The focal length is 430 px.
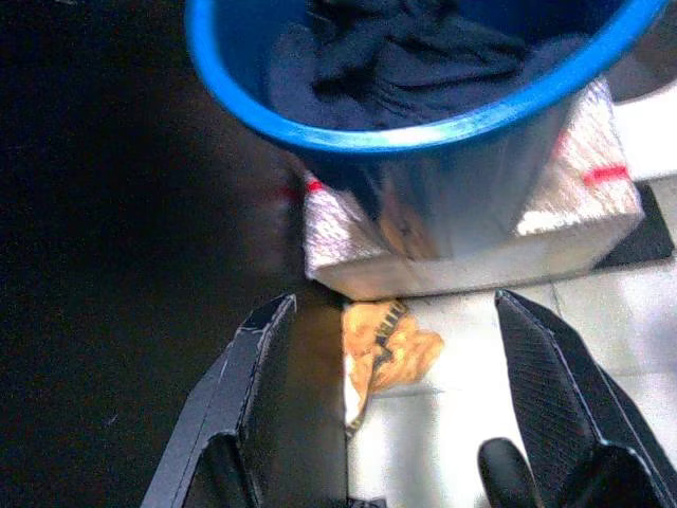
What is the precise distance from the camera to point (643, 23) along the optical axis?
198 millimetres

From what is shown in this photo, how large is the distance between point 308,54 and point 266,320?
33.9cm

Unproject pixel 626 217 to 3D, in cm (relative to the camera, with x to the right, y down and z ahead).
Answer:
(31.2, -4.3, 46.6)

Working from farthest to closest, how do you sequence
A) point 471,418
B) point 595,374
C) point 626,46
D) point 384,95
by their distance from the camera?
point 471,418, point 384,95, point 626,46, point 595,374

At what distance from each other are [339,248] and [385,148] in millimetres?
348

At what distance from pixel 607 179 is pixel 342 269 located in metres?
0.326

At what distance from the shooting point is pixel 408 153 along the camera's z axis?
21.1cm

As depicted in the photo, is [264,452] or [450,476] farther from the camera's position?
[450,476]

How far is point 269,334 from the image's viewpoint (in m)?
0.089

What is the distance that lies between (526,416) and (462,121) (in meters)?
0.148

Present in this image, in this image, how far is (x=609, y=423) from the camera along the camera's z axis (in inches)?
2.68

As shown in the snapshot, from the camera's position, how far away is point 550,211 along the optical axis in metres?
0.472

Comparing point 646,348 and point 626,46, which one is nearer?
point 626,46

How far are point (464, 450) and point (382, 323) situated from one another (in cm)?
22.7

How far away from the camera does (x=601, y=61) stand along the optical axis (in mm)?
197

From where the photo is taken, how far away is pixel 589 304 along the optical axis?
2.157 feet

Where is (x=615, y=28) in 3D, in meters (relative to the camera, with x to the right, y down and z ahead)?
(0.128, -0.107, 0.199)

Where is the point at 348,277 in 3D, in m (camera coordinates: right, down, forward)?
(0.010, 0.030, 0.607)

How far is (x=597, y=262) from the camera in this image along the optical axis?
0.660 m

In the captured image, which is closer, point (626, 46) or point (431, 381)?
point (626, 46)

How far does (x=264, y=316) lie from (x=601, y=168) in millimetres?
496

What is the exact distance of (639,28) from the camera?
19.8 centimetres

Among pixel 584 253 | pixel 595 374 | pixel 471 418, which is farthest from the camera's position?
pixel 471 418
